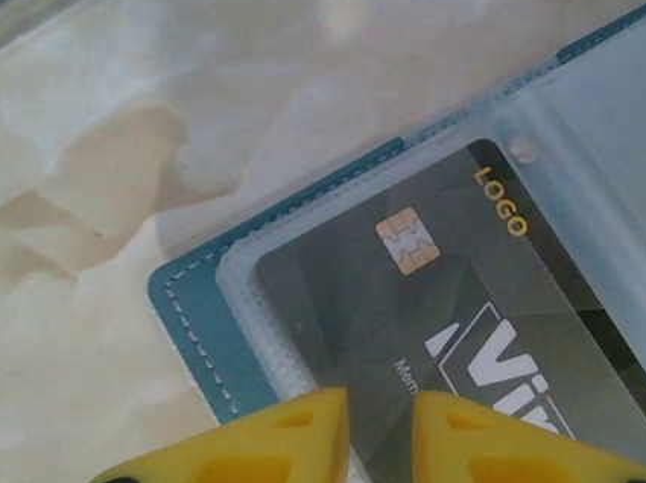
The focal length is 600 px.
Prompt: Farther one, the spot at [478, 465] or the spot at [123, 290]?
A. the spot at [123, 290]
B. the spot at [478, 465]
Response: A

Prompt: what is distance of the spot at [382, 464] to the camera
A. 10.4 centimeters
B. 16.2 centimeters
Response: A

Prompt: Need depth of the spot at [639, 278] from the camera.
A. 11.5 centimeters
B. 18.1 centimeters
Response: A

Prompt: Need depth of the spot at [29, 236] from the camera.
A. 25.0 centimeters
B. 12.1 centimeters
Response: B

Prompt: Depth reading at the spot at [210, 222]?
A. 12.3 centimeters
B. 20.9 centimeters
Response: A

